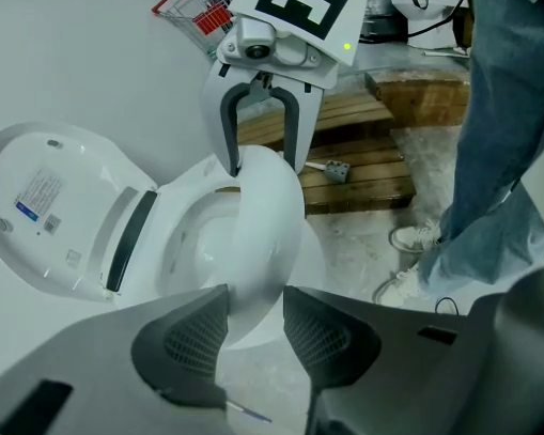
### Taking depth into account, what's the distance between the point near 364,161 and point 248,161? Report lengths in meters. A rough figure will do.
0.69

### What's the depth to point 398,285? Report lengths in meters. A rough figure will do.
0.48

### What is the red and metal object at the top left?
a small shopping cart

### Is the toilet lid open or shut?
open

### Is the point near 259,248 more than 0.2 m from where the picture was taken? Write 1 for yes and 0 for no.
0

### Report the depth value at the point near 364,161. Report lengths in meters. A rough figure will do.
0.65

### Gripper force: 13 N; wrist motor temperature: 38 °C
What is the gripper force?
The gripper force is 13 N.

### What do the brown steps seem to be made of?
They seem to be made of wood.

